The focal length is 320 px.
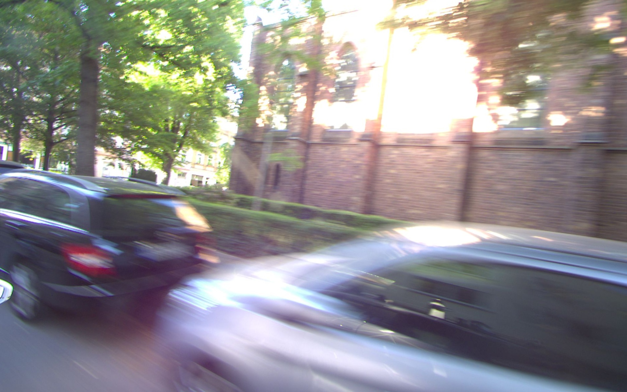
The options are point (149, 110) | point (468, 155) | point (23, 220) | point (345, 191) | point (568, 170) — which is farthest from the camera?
point (149, 110)

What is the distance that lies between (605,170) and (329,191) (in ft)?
42.8

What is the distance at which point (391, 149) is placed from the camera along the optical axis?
1821cm

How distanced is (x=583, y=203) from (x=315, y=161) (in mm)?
13561

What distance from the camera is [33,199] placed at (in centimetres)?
351

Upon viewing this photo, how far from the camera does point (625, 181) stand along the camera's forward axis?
42.8ft

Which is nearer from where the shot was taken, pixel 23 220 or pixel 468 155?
pixel 23 220

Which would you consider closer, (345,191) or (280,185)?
(345,191)

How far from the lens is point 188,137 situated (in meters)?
37.1

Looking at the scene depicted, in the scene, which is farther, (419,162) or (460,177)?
(419,162)

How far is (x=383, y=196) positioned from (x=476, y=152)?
16.7ft

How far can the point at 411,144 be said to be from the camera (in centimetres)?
1763

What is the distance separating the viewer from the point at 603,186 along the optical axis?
13413 millimetres

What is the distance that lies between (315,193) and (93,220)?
17.7m

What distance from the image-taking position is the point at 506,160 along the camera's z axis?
15272 mm

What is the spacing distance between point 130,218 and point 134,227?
120 millimetres

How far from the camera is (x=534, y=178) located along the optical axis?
48.1ft

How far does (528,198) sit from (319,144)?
11.7 meters

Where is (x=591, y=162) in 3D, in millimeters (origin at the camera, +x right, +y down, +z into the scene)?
(10939, -1609, 12721)

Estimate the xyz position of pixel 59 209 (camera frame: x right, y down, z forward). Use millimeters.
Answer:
(-2517, 49, 3180)

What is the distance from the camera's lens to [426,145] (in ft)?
56.2

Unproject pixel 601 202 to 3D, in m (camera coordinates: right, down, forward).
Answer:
(11.91, -0.08, 13.41)

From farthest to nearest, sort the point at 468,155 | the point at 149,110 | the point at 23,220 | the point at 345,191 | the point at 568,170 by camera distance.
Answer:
the point at 149,110, the point at 345,191, the point at 468,155, the point at 568,170, the point at 23,220
